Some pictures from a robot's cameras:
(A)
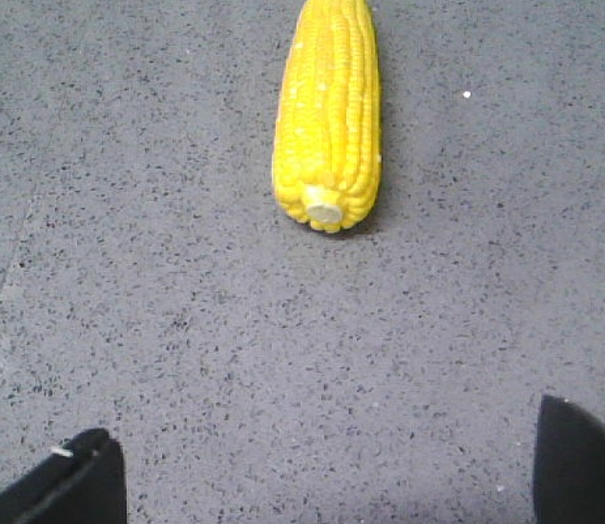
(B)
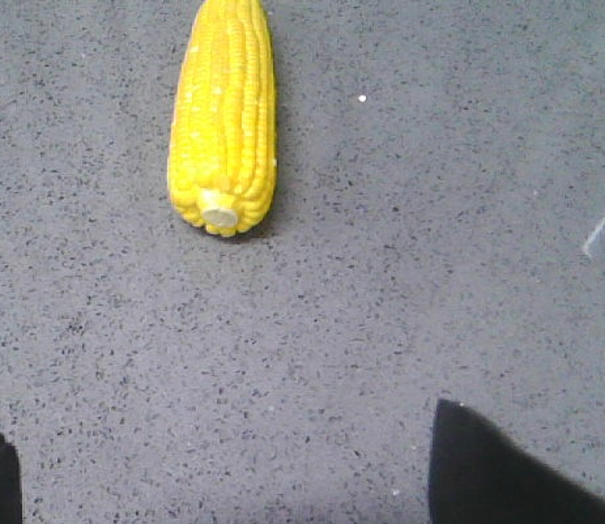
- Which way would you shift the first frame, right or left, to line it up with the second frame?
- Left
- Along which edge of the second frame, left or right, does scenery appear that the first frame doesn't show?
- Right
